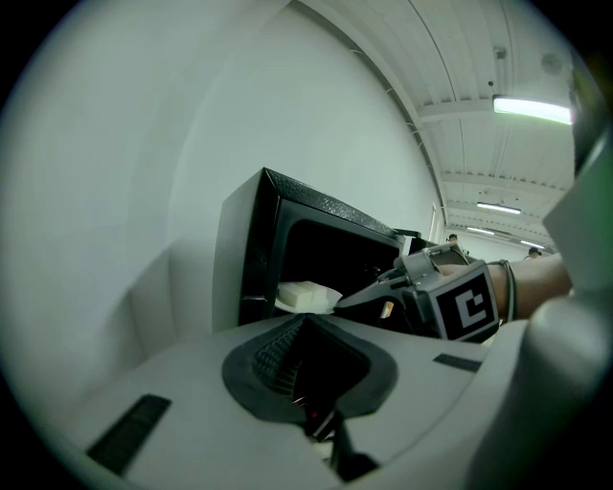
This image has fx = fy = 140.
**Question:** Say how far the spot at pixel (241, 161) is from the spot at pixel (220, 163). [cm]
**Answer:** 7.7 centimeters

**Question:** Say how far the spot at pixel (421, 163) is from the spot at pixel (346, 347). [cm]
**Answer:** 278.6 centimeters

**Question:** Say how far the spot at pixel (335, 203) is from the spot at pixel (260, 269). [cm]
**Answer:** 10.2 centimeters

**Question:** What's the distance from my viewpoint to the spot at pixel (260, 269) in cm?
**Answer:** 11.2 centimeters

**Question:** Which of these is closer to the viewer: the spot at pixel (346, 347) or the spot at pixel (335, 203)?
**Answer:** the spot at pixel (346, 347)

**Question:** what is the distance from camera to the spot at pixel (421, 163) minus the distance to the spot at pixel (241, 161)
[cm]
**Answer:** 127.7 centimeters

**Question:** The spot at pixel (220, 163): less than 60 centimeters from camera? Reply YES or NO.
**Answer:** YES

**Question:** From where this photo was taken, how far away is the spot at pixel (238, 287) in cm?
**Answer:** 11.2 centimeters

